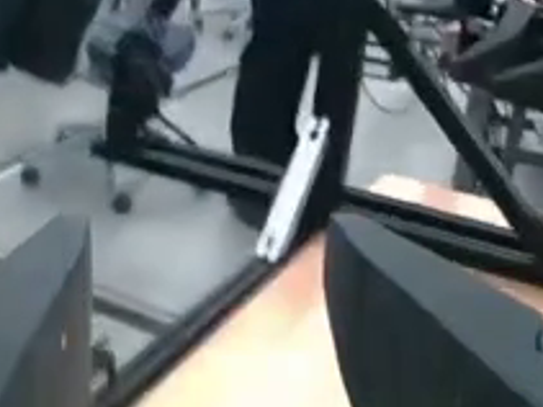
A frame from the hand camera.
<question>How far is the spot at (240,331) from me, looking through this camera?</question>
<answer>661 millimetres</answer>
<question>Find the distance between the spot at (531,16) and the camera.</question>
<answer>510 millimetres</answer>
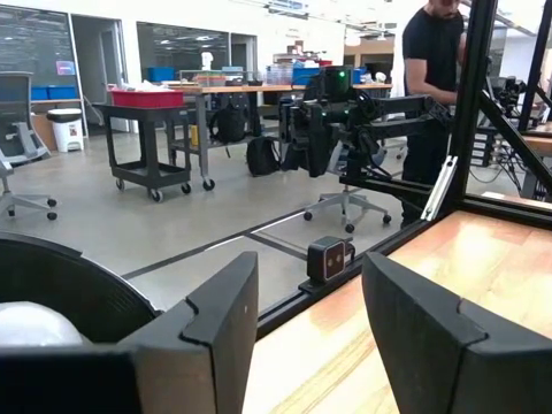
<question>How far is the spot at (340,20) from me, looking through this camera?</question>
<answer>5542 millimetres</answer>
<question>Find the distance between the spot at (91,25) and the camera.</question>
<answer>5119 millimetres</answer>
